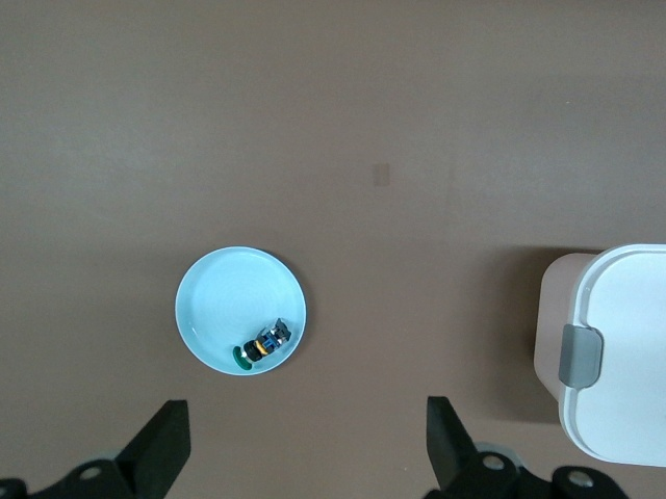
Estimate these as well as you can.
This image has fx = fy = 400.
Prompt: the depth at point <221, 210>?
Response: ~56.4 cm.

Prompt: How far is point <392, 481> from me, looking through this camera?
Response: ~60.5 cm.

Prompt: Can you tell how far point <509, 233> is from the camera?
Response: ~55.4 cm.

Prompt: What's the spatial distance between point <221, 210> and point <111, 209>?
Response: ~15.8 cm.

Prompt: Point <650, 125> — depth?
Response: ~53.1 cm.

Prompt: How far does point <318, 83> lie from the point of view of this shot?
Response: ~53.9 cm.

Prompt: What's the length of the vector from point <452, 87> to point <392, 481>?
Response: ~57.4 cm.

